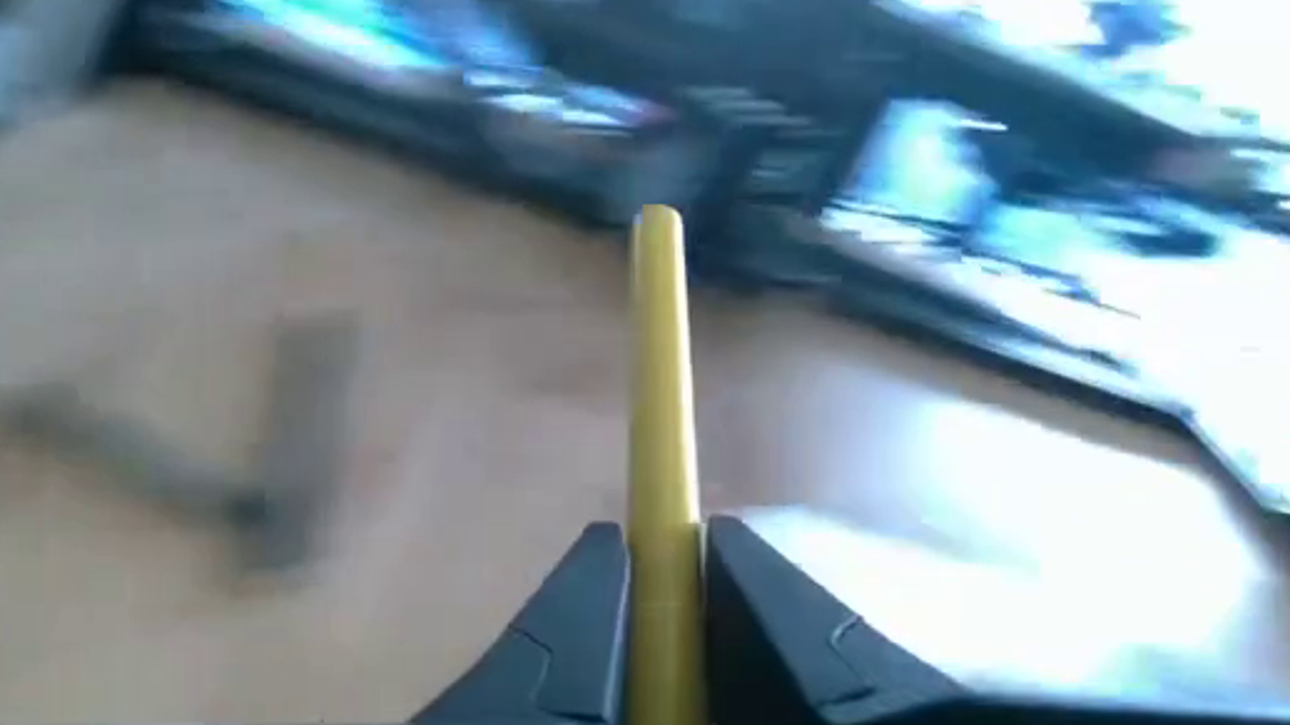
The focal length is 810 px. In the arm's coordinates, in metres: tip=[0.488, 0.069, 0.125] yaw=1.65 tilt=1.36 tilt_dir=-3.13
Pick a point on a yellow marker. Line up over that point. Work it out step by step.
Yellow marker: pixel (661, 439)
Where the gripper would land: (648, 556)
Gap right in the image ≈ -0.002 m
Gap up in the image ≈ 0.009 m
Image right, in the arm's axes = (cos(yaw), sin(yaw)) = (cos(1.65), sin(1.65)) = (-0.079, 0.997)
Image up, in the arm's axes = (-sin(yaw), cos(yaw)) = (-0.997, -0.079)
Move = gap right * image right + gap up * image up = -0.002 * (-0.079, 0.997) + 0.009 * (-0.997, -0.079) = (-0.009, -0.003) m
Goal = tip + move = (0.488, 0.069) + (-0.009, -0.003) = (0.479, 0.066) m
Distance to move = sqrt((-0.009)^2 + (-0.003)^2) = 0.009 m
Lined up to begin with (within 0.02 m)? 0.009 < 0.02, so yes
